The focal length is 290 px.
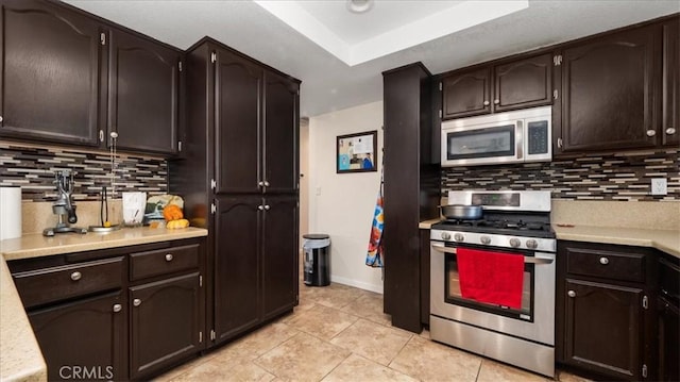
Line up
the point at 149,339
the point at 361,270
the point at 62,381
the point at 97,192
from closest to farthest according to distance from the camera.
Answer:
the point at 62,381 → the point at 149,339 → the point at 97,192 → the point at 361,270

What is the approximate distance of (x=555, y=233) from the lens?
183 cm

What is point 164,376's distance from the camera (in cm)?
179

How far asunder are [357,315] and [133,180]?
7.19 ft

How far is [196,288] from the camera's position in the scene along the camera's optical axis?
1.93 meters

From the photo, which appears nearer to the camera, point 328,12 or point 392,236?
point 328,12

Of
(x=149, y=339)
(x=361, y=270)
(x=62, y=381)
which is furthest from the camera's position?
(x=361, y=270)

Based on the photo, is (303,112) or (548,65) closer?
(548,65)

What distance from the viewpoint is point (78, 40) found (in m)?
1.70

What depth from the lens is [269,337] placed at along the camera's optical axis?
7.37 ft

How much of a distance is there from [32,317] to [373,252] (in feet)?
7.45

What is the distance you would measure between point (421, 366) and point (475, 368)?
13.9 inches

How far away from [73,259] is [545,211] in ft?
9.95

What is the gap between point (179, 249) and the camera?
184cm

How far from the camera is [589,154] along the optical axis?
205 cm

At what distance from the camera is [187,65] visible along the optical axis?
86.0 inches

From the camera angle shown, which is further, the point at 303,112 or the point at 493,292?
the point at 303,112

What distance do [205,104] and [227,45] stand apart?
49 centimetres

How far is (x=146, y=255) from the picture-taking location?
169 cm

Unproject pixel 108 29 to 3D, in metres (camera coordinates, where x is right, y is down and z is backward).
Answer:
(-1.46, -1.02, -1.82)

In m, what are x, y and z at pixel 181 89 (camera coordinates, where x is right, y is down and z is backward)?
(-1.19, -0.76, -2.16)

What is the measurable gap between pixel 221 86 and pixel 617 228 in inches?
118

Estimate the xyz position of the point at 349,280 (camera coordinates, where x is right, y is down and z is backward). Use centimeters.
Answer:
(11, 110, -354)
